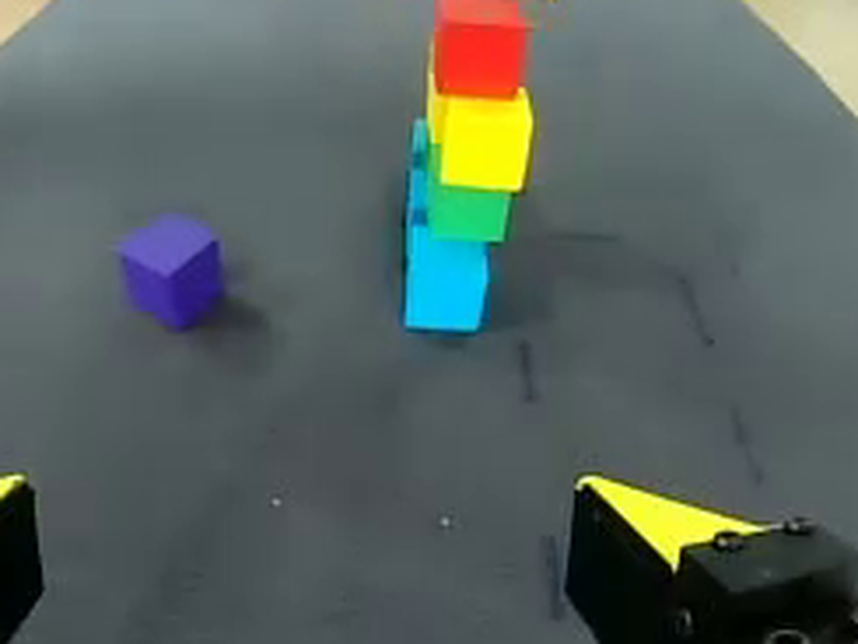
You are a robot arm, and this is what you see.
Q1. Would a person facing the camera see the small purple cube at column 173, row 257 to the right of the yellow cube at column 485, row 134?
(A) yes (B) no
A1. (A)

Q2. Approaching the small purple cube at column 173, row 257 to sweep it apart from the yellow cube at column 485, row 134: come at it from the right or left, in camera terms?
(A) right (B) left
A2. (A)

